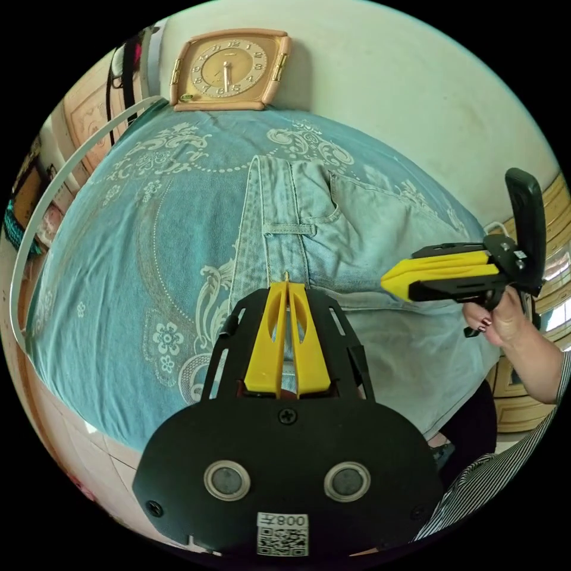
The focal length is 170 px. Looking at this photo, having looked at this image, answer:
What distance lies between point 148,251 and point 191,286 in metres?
0.090

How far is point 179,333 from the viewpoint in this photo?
6.54 inches

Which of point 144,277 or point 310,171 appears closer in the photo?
point 144,277

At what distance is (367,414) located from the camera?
0.046 metres

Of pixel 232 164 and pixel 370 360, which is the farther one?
pixel 232 164

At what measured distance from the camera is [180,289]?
180 millimetres

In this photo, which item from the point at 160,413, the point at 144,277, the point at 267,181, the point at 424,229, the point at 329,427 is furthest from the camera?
the point at 424,229

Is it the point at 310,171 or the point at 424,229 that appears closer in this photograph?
the point at 310,171

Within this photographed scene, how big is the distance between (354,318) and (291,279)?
0.322 ft

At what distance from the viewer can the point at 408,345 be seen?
218 millimetres

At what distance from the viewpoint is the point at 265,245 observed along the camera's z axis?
0.214 m

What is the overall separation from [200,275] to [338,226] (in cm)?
20.6

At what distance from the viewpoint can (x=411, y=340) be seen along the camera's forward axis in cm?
22.2

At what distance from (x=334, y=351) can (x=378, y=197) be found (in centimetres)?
39.3

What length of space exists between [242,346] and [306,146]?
18.37 inches

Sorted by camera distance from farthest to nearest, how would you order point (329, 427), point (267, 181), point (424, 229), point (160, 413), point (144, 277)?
point (424, 229) > point (267, 181) > point (144, 277) > point (160, 413) > point (329, 427)

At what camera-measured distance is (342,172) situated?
1.058ft

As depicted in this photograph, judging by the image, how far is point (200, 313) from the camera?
0.586ft

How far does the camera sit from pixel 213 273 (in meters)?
0.195

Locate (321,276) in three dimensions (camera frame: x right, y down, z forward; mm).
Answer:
(43, -19, 214)

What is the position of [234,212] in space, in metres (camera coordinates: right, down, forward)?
(-0.081, -0.119, 0.227)

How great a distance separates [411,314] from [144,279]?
0.407 meters

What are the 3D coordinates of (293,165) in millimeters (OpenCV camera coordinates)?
(8, -205, 229)
